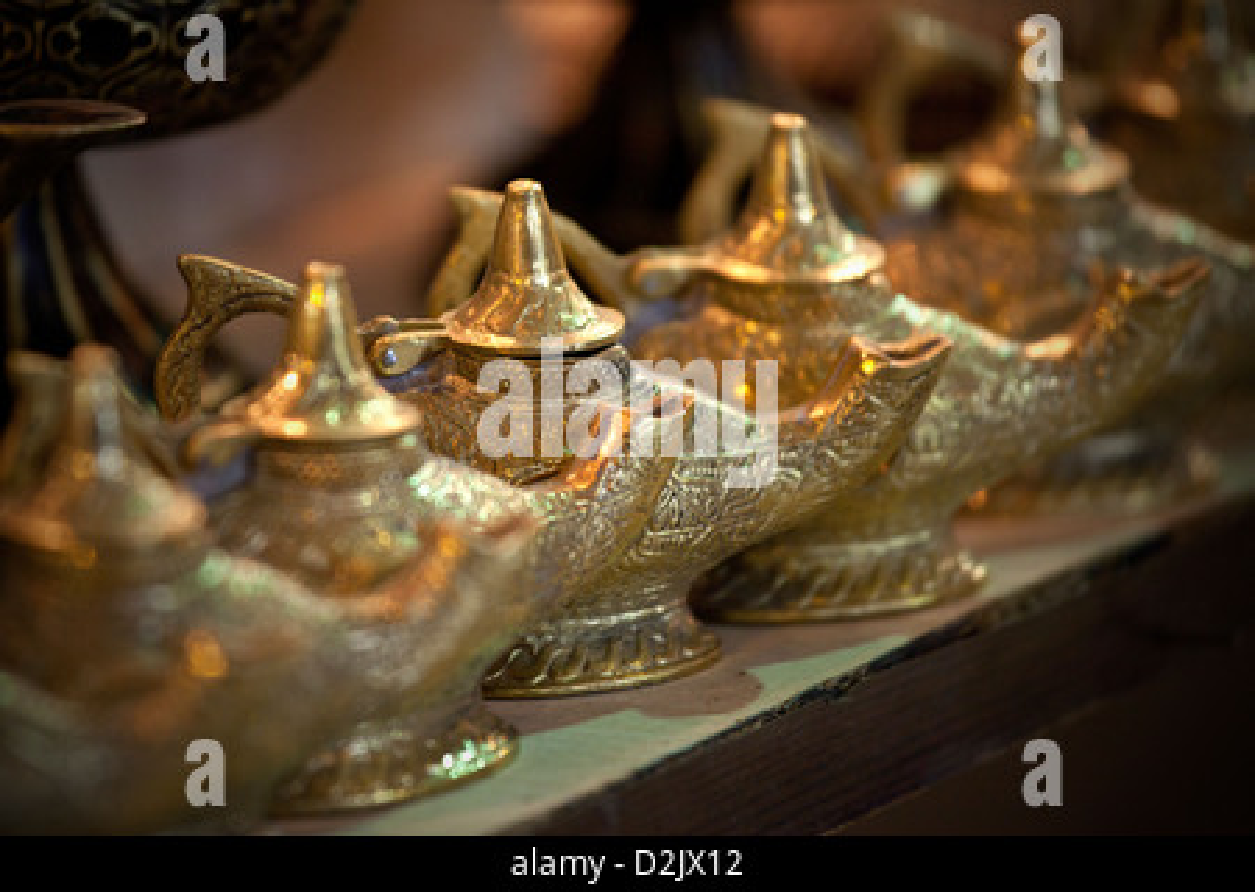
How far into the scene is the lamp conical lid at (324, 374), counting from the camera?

It's roughly 21.0in from the lens.

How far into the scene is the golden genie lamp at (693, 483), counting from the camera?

It's roughly 23.2in from the lens.

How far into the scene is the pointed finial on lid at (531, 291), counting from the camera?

It's roughly 22.8in from the lens.

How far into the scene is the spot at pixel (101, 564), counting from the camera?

It's roughly 19.6in from the lens.

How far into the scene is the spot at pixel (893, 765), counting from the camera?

It's roughly 24.8in from the lens.

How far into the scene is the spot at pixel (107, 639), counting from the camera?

It's roughly 19.7in from the lens.

